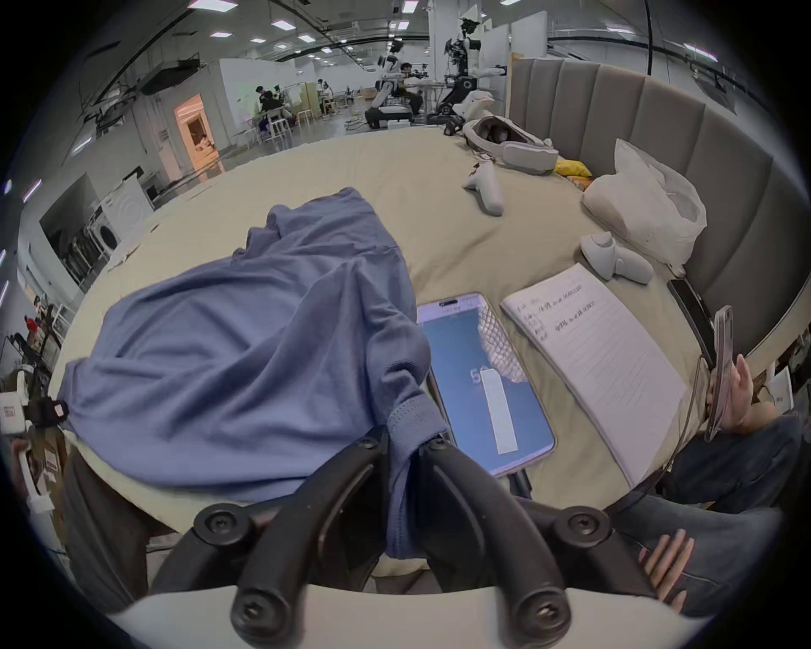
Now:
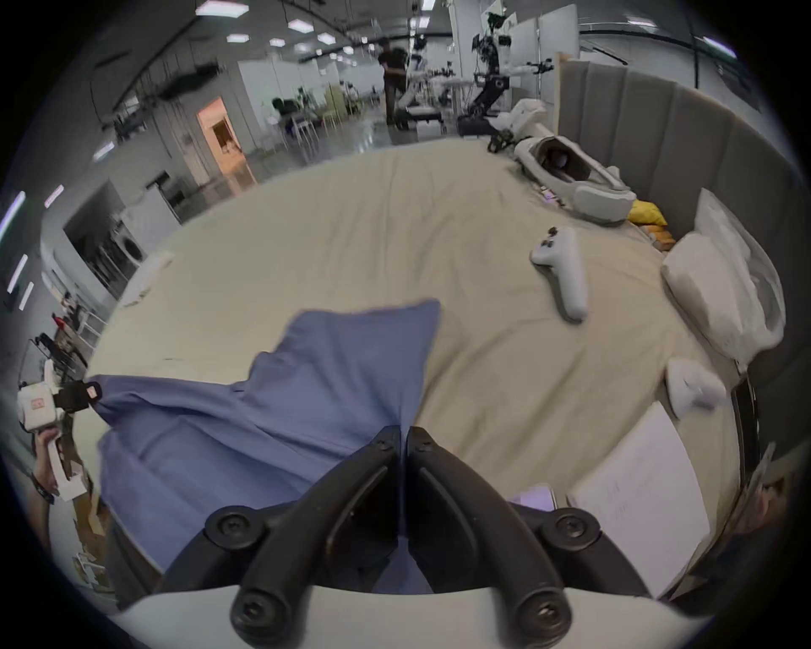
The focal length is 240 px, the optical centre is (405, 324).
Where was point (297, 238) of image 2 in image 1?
[285, 187]
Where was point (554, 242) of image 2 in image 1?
[477, 171]
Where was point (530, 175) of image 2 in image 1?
[472, 145]
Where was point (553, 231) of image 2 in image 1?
[477, 165]
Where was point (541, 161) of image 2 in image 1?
[484, 135]
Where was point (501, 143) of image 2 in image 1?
[455, 128]
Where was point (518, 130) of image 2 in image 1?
[469, 116]
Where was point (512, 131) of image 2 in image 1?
[464, 117]
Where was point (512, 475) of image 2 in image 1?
[447, 285]
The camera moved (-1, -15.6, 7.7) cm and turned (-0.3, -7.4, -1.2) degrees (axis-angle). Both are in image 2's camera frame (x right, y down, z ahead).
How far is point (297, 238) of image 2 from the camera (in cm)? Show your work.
Match in image 1: (285, 187)
Lens distortion: too large to triangulate
Estimated depth ≈ 37.3 cm
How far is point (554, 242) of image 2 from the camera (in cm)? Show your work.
Match in image 1: (477, 171)
Lens distortion: too large to triangulate
Estimated depth ≈ 23.9 cm
